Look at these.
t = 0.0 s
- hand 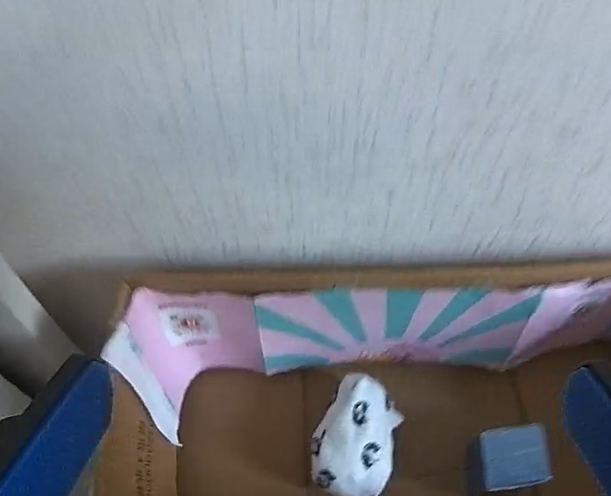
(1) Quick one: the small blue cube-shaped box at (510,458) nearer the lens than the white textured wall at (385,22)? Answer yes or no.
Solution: No.
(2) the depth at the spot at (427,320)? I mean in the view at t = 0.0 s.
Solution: 27.9 centimeters.
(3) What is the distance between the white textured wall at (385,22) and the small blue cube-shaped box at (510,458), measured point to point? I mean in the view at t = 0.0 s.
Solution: 22.9 centimeters.
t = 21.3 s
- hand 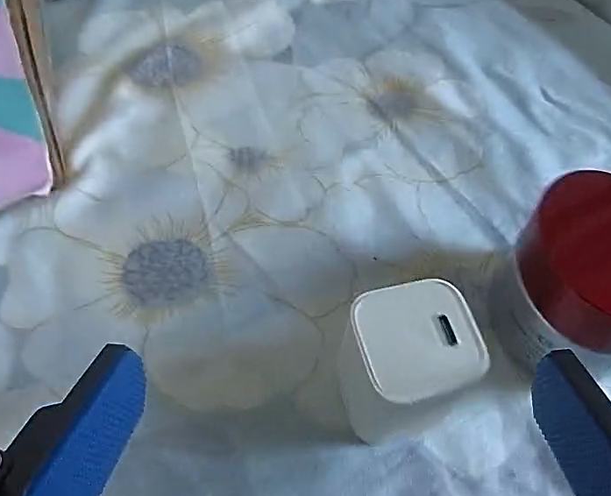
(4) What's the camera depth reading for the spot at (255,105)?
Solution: 21.8 centimeters.
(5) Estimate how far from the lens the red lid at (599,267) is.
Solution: 12.8 centimeters.
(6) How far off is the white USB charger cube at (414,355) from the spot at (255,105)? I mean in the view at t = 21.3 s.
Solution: 13.7 centimeters.
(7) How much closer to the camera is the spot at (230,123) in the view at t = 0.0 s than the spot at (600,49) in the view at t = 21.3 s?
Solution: 6.7 centimeters.
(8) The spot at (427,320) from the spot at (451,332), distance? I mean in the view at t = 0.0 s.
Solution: 2.1 centimeters.
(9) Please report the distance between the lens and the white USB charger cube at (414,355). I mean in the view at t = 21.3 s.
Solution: 11.9 centimeters.
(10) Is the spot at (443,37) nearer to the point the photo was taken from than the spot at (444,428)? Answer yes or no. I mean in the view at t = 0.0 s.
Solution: Yes.
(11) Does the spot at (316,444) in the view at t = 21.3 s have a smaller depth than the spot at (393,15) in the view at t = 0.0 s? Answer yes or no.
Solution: Yes.
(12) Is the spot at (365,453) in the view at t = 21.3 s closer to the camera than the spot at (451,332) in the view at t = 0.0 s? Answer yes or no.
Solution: Yes.
